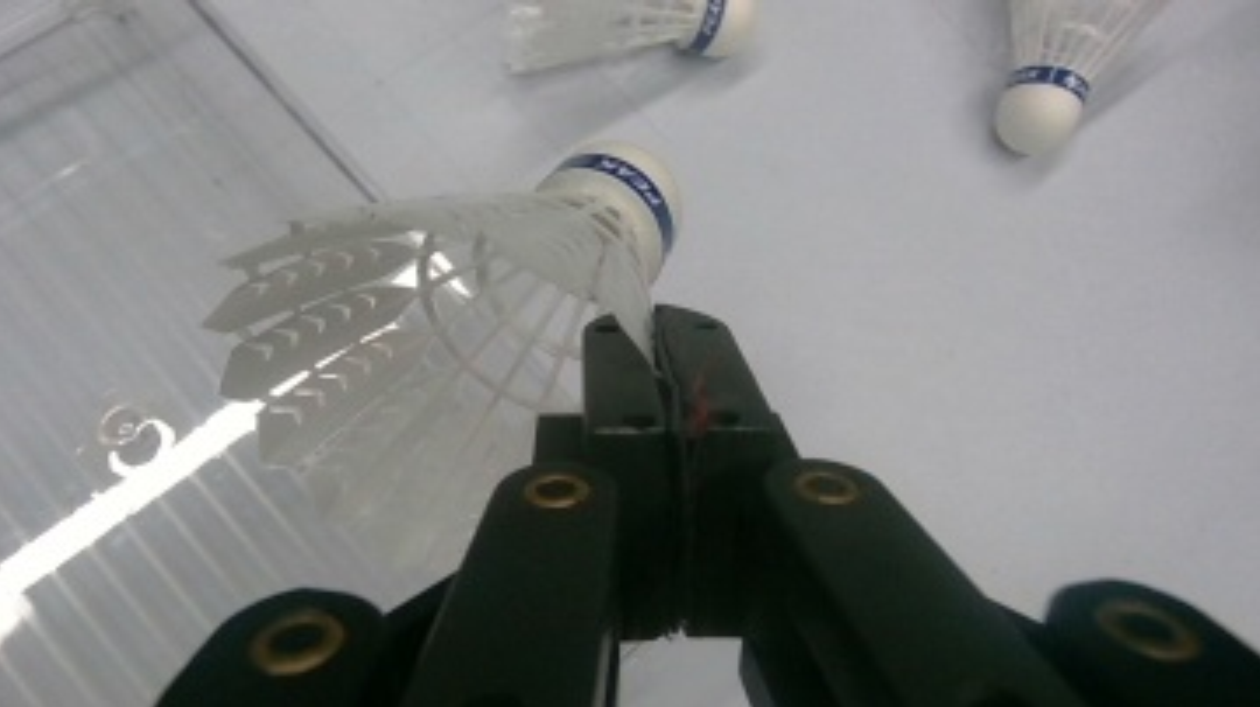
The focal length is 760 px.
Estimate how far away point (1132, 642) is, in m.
0.06
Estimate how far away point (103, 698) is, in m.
0.19
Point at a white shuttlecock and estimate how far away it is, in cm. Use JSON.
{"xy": [544, 43], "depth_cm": 25.6}
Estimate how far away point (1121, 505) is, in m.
0.25
